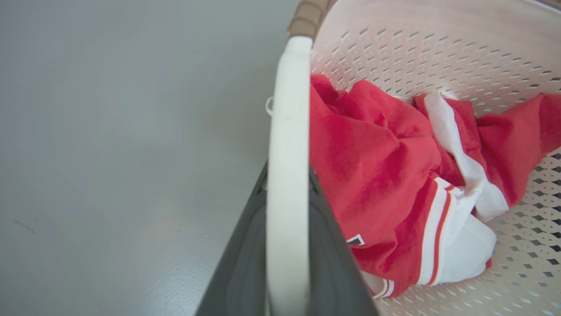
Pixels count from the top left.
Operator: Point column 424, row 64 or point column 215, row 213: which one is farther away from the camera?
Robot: Point column 215, row 213.
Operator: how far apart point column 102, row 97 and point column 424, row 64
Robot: 27.4 cm.
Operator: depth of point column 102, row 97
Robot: 18.8 cm.
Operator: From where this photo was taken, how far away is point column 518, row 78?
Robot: 15.9 cm.
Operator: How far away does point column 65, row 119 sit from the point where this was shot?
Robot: 18.0 cm.
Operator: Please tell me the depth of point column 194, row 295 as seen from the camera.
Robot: 19.7 cm.
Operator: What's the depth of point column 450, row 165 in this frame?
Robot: 17.3 cm.
